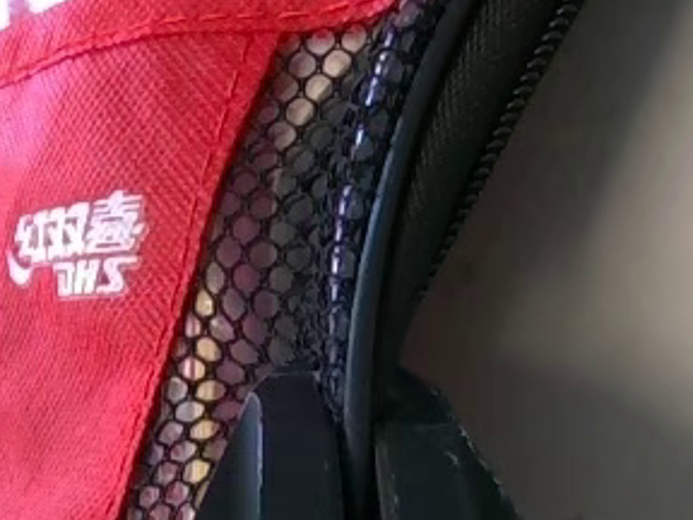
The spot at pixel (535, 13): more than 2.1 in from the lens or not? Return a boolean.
true
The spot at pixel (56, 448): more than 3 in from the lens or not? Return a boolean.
true
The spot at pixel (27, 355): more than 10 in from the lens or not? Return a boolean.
false
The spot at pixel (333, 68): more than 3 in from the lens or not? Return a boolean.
true
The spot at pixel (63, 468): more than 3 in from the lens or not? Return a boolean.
true
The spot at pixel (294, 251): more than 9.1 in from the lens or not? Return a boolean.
false
